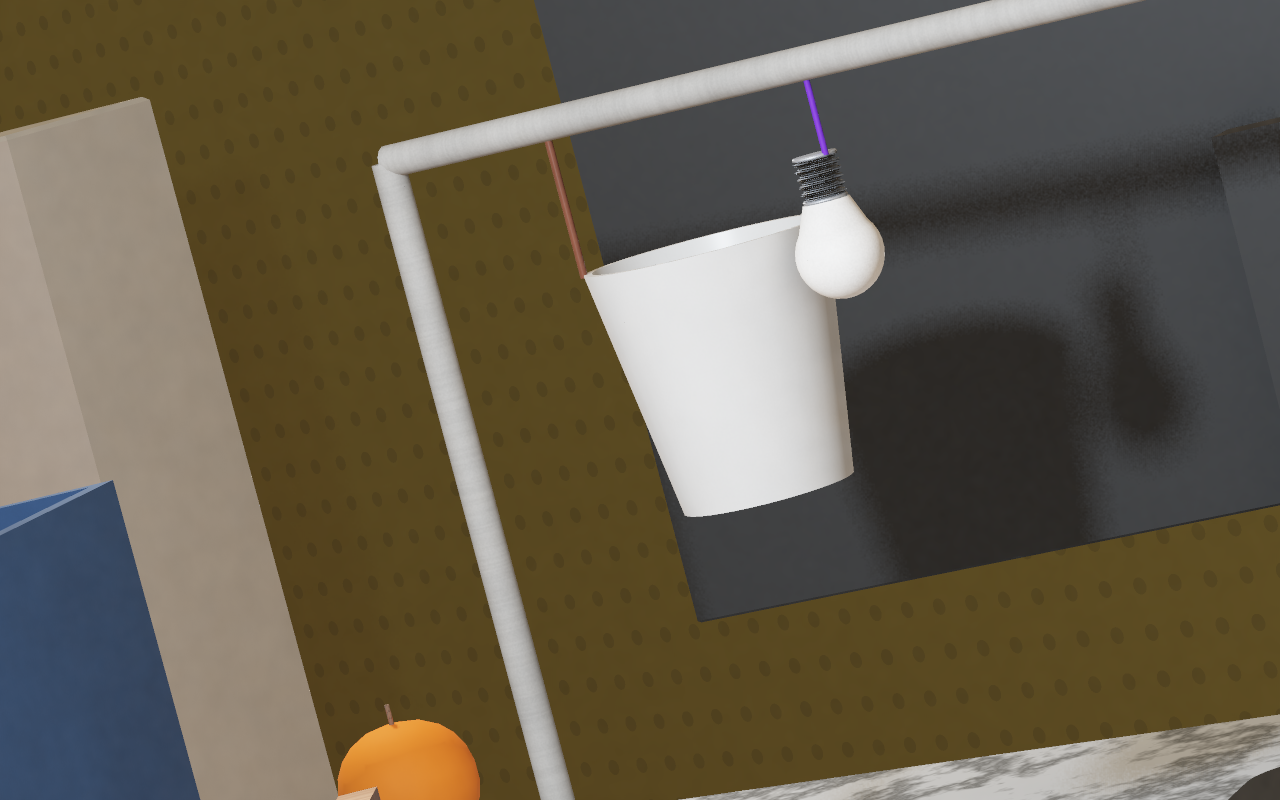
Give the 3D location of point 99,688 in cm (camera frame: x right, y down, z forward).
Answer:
(-25.2, 13.4, 254.5)

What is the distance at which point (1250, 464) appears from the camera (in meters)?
2.164

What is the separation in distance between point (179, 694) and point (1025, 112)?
230.7cm

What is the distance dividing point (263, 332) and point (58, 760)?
3.656 m

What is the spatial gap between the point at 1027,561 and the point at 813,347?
340.8cm

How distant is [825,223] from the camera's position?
75.23 inches

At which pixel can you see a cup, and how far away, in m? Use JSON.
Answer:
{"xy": [731, 366], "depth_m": 1.934}

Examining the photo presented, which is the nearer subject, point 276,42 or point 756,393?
point 756,393

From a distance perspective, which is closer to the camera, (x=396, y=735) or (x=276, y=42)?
(x=396, y=735)

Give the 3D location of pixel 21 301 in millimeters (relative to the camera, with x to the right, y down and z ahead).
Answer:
(-494, -79, 4358)

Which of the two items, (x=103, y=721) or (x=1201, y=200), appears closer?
(x=1201, y=200)

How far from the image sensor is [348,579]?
6.129m

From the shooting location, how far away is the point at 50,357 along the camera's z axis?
4354 mm

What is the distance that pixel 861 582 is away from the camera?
223.4 centimetres

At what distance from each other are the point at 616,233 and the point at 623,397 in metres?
3.464

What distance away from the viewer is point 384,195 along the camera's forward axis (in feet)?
6.569

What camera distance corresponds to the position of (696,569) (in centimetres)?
226.0

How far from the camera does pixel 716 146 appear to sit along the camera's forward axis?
2222 millimetres
